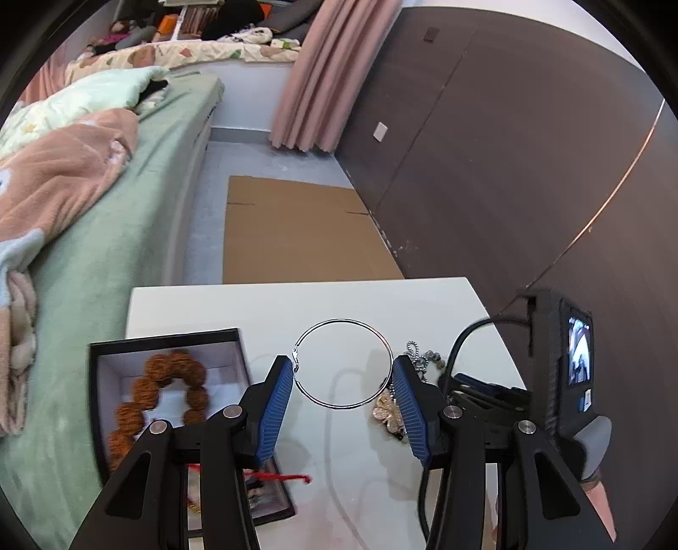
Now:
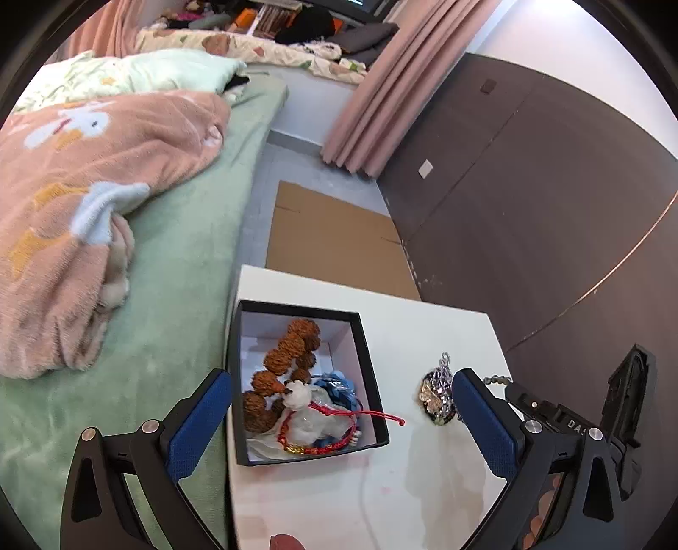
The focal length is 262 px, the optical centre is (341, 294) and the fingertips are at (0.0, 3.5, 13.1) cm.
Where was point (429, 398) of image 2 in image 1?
[389, 414]
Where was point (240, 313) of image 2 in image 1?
[95, 360]
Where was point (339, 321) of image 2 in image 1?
[223, 343]
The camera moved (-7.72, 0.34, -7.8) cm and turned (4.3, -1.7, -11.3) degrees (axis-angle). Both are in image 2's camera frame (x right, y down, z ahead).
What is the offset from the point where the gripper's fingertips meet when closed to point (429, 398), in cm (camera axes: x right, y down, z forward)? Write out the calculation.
Match in image 1: (389, 414)
Lens distortion: too large to triangulate
Estimated depth ≈ 27.5 cm
Right of the camera ≈ 10.2 cm
Down from the camera ≈ 12.2 cm
From the fingertips = (right, down, depth) − fingertips = (10.2, 12.2, 27.5) − (0.0, 3.5, 13.1) = (10.2, 8.7, 14.4) cm
Between the fingers? no
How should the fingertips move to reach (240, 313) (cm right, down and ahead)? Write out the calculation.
Match in image 1: (95, 360)
Lens distortion: too large to triangulate
Estimated depth ≈ 17.5 cm
Right of the camera ≈ -7.2 cm
Down from the camera ≈ 1.4 cm
From the fingertips = (right, down, depth) − fingertips = (-7.2, 1.4, 17.5) − (0.0, 3.5, 13.1) = (-7.2, -2.1, 4.4) cm
Between the fingers? no
